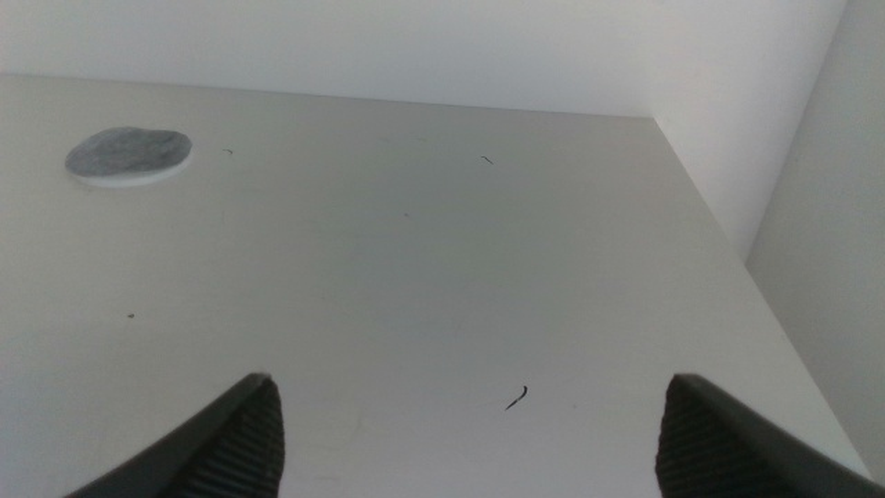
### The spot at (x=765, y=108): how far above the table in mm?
Its height is 17 millimeters.

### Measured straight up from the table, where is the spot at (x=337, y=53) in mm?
Its height is 43 millimeters.

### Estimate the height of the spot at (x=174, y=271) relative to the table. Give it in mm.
It's 0 millimeters up.

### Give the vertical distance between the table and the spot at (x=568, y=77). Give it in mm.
Its height is 35 millimeters.

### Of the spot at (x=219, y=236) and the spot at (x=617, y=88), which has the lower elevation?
It's the spot at (x=219, y=236).

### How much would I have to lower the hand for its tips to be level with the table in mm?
The drop is 134 millimeters.

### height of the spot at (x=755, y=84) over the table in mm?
Its height is 40 millimeters.

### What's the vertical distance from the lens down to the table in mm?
The camera is at 227 millimeters.

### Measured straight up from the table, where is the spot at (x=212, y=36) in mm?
Its height is 51 millimeters.

